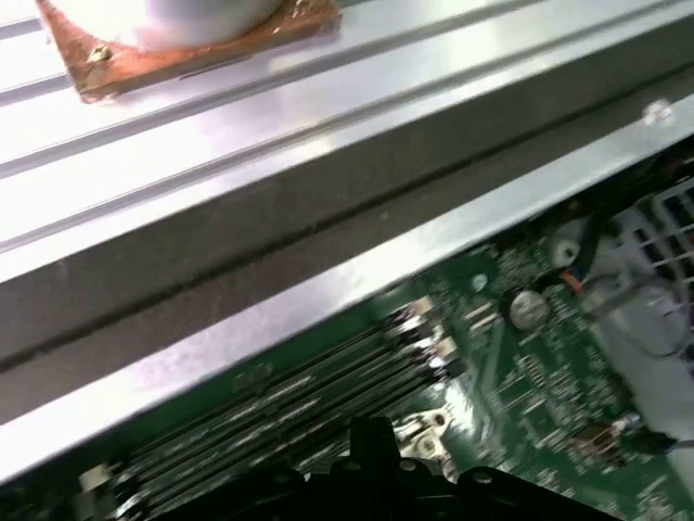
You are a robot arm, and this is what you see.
[request] what is distance of the surface at (x=425, y=385) to the camera
A) 199 millimeters
B) 317 millimeters
[reply] A)
[request] what is distance of the surface at (x=267, y=70) to the camera
A) 248 millimeters
B) 149 millimeters
[reply] A)
[request] what is distance of the surface at (x=673, y=457) to the camera
A) 107 millimeters
B) 224 millimeters
C) 24 millimeters
D) 51 millimeters
[reply] B)
[request] what is distance of the surface at (x=394, y=443) to the camera
A) 249 millimeters
B) 123 millimeters
[reply] B)
[request] what is distance of the surface at (x=2, y=140) to the camera
A) 210 millimeters
B) 323 millimeters
[reply] A)
[request] what is distance of the surface at (x=288, y=377) to the camera
A) 47 millimeters
B) 190 millimeters
C) 383 millimeters
D) 94 millimeters
[reply] B)
